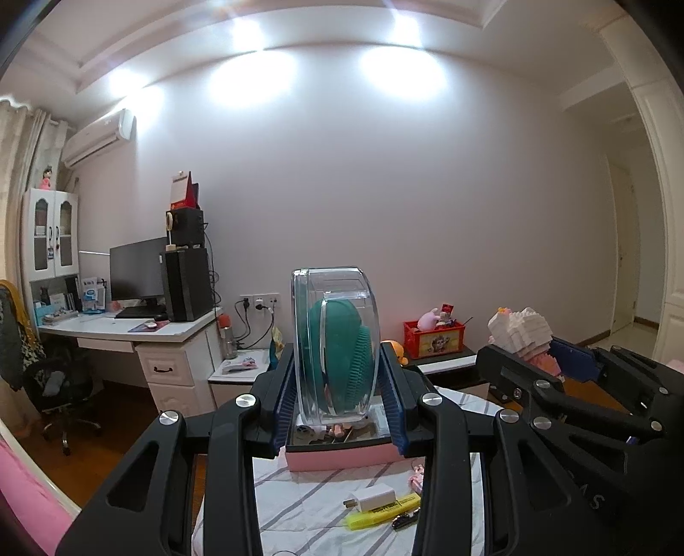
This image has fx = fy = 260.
range to the pink box at (x=342, y=461) (meters) = 0.33
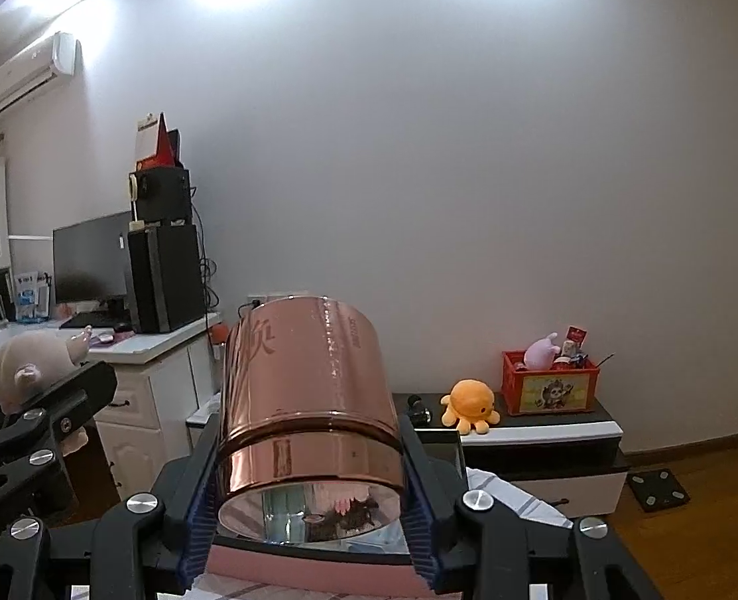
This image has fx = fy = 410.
range to the point at (x=56, y=461) (meters) = 0.07
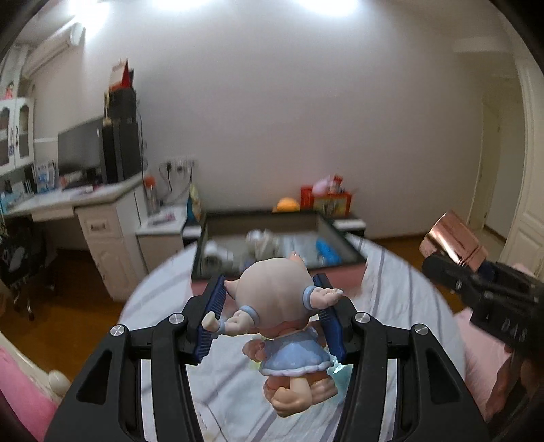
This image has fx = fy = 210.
range to the striped bedspread at (x=401, y=292) (meters) = 0.30
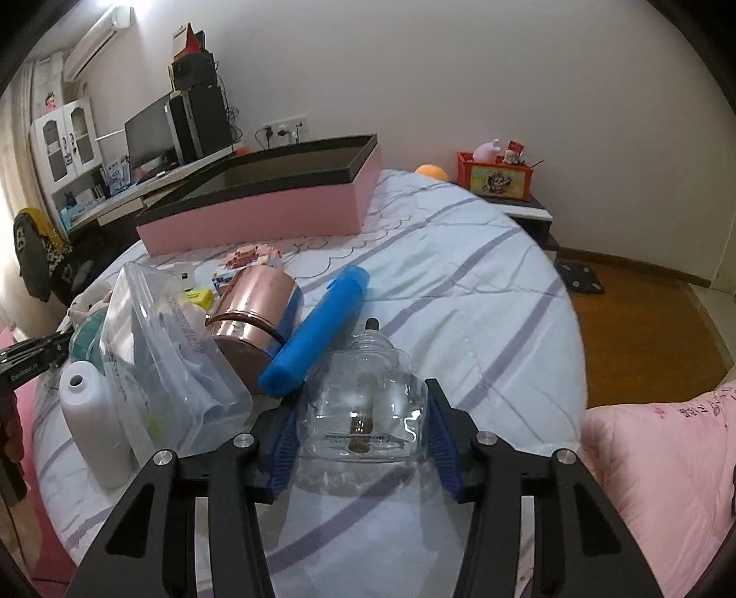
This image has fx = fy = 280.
range to the bedspread at (x=460, y=295) (meters) = 0.16
